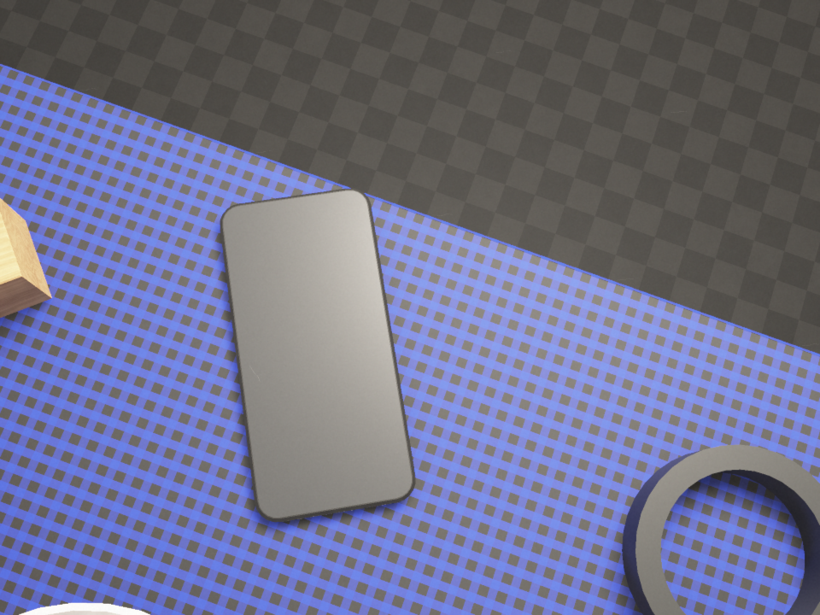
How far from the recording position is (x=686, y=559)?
1.488 feet

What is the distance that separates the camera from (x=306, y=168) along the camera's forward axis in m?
1.460

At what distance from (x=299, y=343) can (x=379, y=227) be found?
0.073 m

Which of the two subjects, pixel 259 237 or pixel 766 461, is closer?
pixel 766 461

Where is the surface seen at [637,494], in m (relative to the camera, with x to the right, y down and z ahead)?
(0.108, 0.089, 0.458)

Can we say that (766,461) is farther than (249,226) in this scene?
No

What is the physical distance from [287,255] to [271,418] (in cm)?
8.0

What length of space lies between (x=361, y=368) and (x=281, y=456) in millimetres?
56

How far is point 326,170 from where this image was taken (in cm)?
146.1

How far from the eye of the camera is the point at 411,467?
1.478ft

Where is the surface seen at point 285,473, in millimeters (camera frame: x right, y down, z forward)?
(-58, 77, 447)

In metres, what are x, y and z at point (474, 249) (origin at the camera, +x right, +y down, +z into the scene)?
(0.032, -0.029, 0.484)

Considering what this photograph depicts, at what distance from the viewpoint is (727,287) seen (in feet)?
4.733

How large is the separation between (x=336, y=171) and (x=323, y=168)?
20mm

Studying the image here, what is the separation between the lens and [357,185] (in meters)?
1.457

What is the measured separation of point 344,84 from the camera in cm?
149.4

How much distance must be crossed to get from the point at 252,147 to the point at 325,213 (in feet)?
3.367

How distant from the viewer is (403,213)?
0.487m

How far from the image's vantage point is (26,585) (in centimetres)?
44.0

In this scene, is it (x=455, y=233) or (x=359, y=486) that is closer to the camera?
(x=359, y=486)

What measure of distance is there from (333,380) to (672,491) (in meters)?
0.165
